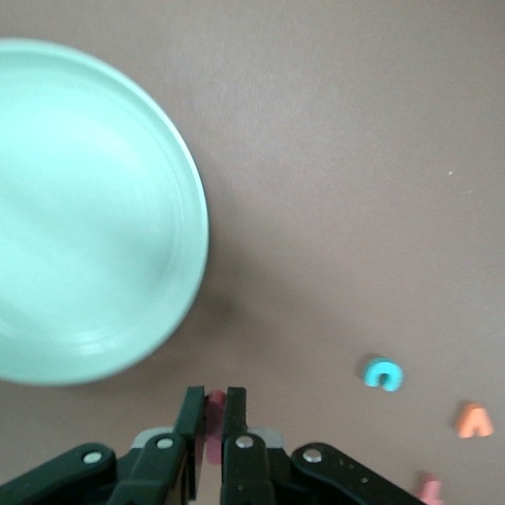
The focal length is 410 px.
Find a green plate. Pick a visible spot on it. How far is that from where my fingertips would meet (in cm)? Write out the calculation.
Where the fingertips would meet: pixel (214, 411), depth: about 16.4 cm
Green plate: pixel (36, 211), depth: about 25.2 cm
Forward = object depth - fingertip depth = 25.2 - 16.4 = 8.8 cm
Right of the fingertips: about -11.6 cm
Down from the fingertips: about -9.0 cm
Distance = sqrt(forward^2 + right^2 + down^2) = sqrt(8.8^2 + (-11.6)^2 + (-9.0)^2) = 17.1 cm
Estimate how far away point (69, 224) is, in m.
0.26
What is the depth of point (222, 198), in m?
0.26
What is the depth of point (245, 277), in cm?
27.3
